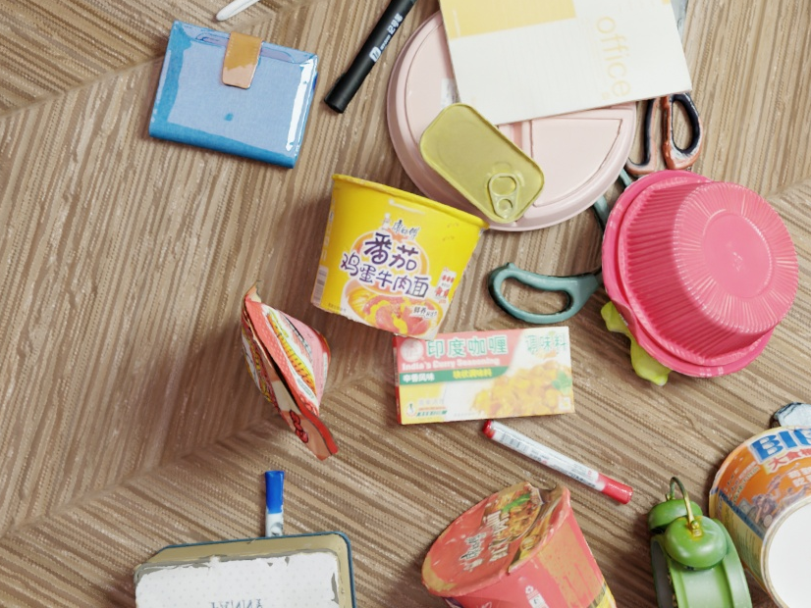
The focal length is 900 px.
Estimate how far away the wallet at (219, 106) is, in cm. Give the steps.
Edge pixels: (159, 78), (309, 113)
True size across the line of sight: about 13.5 cm
Size in the image = sqrt((309 - 159)^2 + (113 - 78)^2) = 154 px
Depth = focal length * true size / size in the image = 900 * 13.5 / 154 = 78.9 cm
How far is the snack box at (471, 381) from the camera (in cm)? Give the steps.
Edge pixels: (394, 380), (571, 369)
True size across the line of sight: about 15.7 cm
Size in the image = sqrt((571 - 394)^2 + (380 - 369)^2) = 177 px
Depth = focal length * true size / size in the image = 900 * 15.7 / 177 = 79.8 cm
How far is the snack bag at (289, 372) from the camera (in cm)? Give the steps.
Edge pixels: (253, 286), (326, 458)
True size across the line of sight: about 14.3 cm
Size in the image = sqrt((326 - 253)^2 + (458 - 286)^2) = 187 px
Depth = focal length * true size / size in the image = 900 * 14.3 / 187 = 68.8 cm
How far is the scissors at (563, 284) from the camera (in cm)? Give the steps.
Edge pixels: (488, 292), (633, 179)
True size across the line of sight: about 16.7 cm
Size in the image = sqrt((633 - 488)^2 + (292 - 179)^2) = 184 px
Depth = focal length * true size / size in the image = 900 * 16.7 / 184 = 81.7 cm
